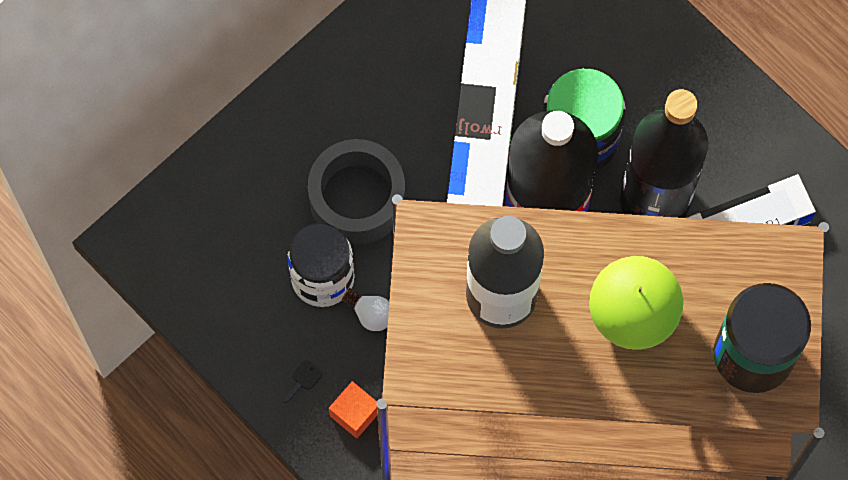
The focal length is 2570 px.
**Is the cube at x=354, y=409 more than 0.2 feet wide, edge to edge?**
no

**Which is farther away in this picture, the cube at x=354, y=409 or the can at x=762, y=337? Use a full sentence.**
Looking at the cube at x=354, y=409 and the can at x=762, y=337, the one further back is the cube.

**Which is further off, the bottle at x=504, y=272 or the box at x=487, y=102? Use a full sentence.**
Of the bottle at x=504, y=272 and the box at x=487, y=102, the camera is farther from the box.

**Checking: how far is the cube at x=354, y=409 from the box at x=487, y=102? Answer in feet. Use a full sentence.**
Measured point to point, the cube at x=354, y=409 and the box at x=487, y=102 are 1.2 feet apart.

